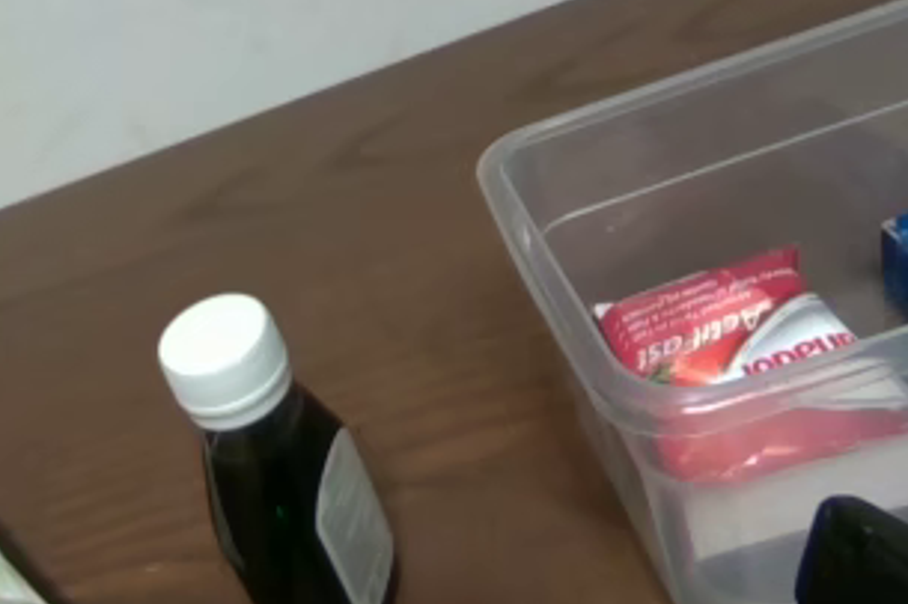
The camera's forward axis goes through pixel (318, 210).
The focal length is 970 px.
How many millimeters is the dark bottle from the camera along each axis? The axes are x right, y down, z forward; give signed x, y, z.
[-5, 84, 253]

